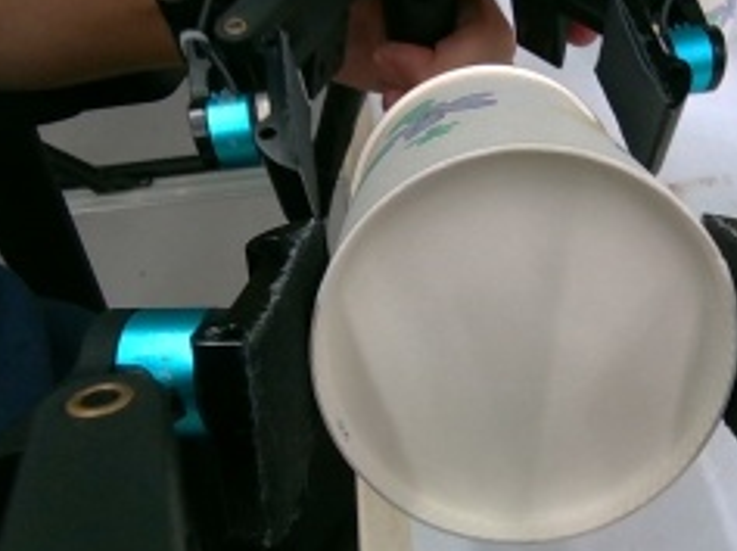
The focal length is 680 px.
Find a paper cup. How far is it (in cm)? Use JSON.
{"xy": [527, 337], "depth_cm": 8.4}
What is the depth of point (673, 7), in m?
0.154
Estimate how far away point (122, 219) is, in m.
1.374
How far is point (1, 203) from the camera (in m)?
0.446
